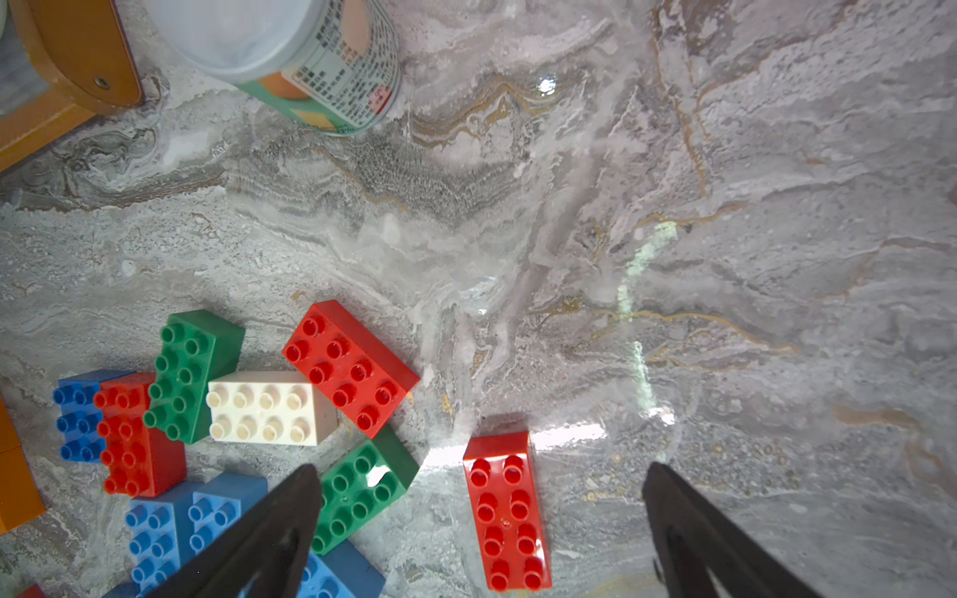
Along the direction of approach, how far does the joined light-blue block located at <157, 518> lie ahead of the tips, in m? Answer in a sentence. Counting only the direction the gripper points, the joined light-blue block located at <157, 518> is ahead of the jaw tips by 0.057 metres.
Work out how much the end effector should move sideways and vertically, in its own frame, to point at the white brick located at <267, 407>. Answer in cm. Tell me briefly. Shift 11.1 centimetres to the left and 4.0 centimetres down.
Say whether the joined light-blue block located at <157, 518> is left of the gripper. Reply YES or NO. YES
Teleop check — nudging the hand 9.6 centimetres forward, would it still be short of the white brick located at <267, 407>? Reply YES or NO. NO
